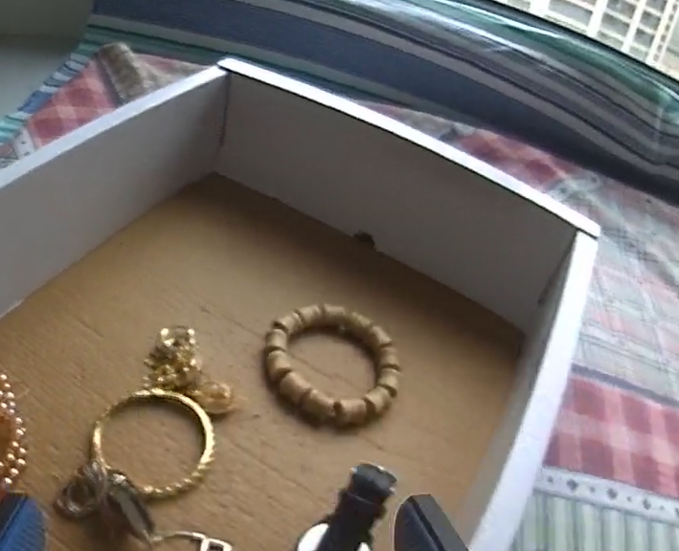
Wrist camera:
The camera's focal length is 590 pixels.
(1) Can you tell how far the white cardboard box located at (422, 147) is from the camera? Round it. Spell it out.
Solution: Forty centimetres
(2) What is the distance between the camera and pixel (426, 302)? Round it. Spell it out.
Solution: Forty-three centimetres
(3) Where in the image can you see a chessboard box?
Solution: Not in frame
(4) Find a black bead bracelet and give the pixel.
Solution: Black bead bracelet not found
